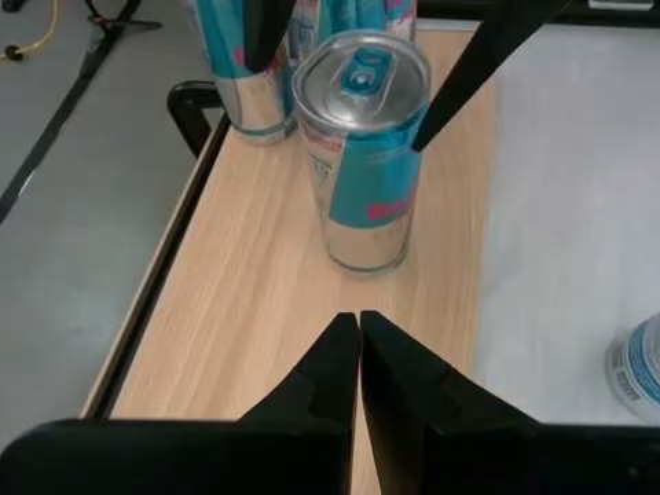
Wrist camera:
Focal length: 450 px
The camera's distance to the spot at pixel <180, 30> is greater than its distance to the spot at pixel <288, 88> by 155 centimetres.
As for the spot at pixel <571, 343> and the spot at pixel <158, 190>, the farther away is the spot at pixel <158, 190>.
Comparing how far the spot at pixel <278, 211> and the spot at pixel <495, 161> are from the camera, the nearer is the spot at pixel <278, 211>.
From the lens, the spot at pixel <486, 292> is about 31 centimetres away.
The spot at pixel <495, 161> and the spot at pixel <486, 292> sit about 11 centimetres from each other.
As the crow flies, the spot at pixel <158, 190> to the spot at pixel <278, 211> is 130 centimetres.
